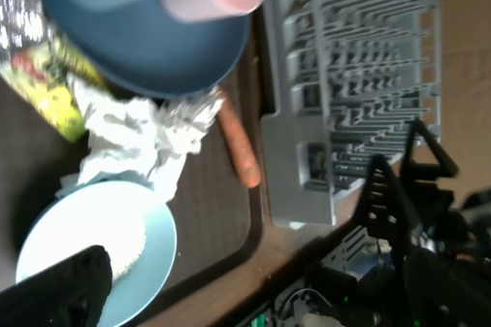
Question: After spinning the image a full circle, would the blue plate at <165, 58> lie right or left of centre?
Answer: Left

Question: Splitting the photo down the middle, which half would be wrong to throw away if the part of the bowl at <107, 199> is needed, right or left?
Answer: Left

